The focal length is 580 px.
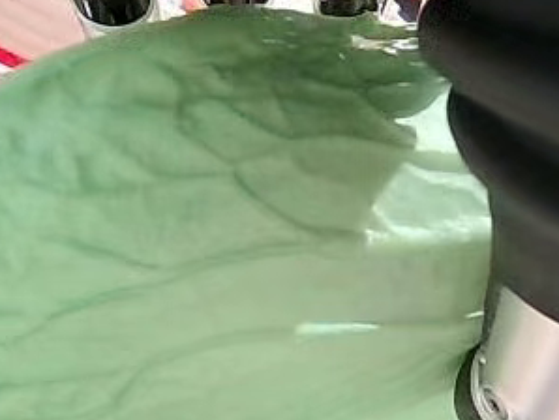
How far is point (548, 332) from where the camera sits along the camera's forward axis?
76 millimetres

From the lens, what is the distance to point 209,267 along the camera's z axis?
0.098 meters

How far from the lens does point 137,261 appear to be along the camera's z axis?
9.7 cm

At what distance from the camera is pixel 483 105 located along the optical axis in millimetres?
64

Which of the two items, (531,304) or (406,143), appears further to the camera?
(406,143)

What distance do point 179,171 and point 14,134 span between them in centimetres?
2.6

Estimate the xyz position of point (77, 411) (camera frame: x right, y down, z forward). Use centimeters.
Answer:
(-3.5, 3.6, 10.3)

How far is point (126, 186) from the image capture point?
0.318 ft

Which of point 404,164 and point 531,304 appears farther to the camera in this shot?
point 404,164

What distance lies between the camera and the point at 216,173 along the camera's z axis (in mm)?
98

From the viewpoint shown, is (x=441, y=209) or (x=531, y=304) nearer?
(x=531, y=304)

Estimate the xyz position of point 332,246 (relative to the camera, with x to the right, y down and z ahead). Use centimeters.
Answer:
(0.9, 0.6, 9.6)

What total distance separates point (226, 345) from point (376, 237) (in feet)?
0.105

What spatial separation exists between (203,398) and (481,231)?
0.057m

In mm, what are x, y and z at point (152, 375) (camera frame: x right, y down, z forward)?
(-22, 29, 102)

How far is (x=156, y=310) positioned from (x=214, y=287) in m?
0.011

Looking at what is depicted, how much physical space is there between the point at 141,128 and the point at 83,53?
15 mm

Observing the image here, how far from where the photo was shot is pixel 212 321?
0.100 metres

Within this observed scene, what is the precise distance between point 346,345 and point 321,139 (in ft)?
0.118

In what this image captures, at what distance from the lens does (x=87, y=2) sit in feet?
0.401

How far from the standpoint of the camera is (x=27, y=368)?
0.099 metres
